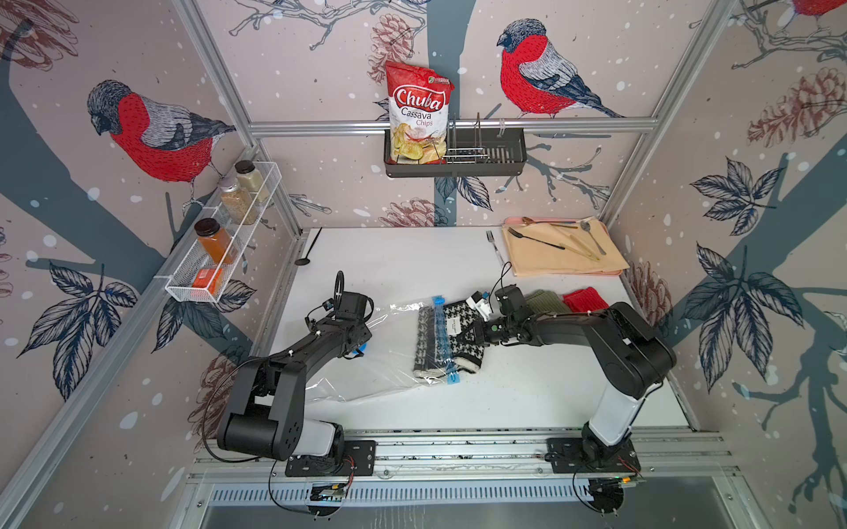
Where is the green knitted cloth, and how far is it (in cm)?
(545, 303), 96.7 cm
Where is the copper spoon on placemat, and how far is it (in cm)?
(528, 221), 124.0 cm
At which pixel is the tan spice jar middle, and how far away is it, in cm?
(240, 206), 77.0 cm
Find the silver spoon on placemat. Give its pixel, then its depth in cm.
(585, 225), 122.8 cm
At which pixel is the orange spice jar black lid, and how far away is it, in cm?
(219, 246), 68.8 cm
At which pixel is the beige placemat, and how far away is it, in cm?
(585, 246), 116.7 cm
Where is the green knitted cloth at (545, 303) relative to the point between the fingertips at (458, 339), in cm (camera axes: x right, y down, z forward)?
27.0, -9.0, 6.4
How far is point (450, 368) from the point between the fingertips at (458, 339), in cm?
9.0
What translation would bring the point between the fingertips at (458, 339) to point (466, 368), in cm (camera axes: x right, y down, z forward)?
1.7, 5.4, -7.9
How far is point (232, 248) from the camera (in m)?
0.720
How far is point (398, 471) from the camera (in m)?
0.735
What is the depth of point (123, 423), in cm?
58.5
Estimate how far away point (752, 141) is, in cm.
68.2
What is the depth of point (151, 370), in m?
0.650
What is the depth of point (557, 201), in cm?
122.6
